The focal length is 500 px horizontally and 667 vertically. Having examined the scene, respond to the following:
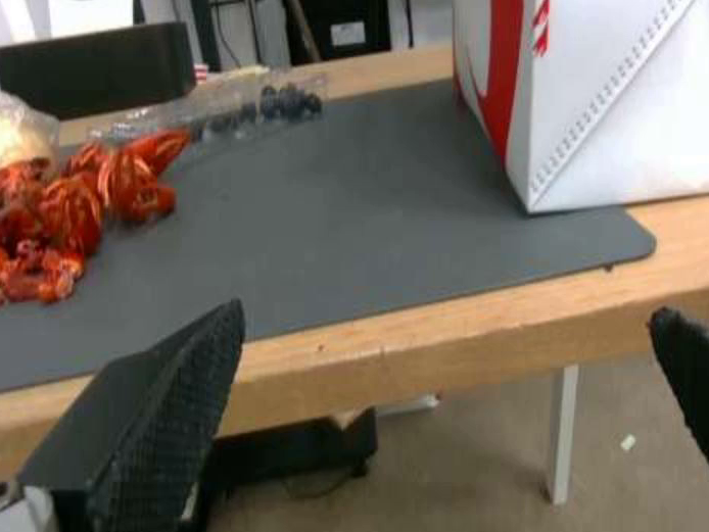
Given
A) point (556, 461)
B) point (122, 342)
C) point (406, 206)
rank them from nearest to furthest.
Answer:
point (122, 342)
point (406, 206)
point (556, 461)

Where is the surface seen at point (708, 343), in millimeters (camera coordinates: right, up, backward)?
(72, -12, -93)

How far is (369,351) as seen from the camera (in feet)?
0.60

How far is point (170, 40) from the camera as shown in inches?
27.22

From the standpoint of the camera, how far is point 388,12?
8.650 ft

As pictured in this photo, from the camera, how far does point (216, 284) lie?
0.26m

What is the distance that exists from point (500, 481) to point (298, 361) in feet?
3.61

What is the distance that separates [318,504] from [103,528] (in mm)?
1196

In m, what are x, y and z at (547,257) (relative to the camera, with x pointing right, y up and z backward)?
(0.087, 0.003, -0.217)

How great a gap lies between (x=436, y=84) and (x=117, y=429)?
1.710ft

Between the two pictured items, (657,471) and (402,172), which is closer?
(402,172)

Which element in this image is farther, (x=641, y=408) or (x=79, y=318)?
(x=641, y=408)

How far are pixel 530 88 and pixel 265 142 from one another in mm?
264

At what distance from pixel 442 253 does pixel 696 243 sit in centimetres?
11.3

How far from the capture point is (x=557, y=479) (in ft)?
3.45

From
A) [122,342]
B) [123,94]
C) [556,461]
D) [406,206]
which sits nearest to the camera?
[122,342]

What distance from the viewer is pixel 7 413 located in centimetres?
20.1

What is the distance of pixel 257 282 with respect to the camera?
9.86 inches

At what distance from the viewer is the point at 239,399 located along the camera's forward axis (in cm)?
18.9

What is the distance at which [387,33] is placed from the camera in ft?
8.70

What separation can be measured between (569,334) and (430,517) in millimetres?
1028

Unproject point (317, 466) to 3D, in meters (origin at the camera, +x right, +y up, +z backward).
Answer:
(-0.092, -0.385, -1.262)

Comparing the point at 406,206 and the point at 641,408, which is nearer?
the point at 406,206
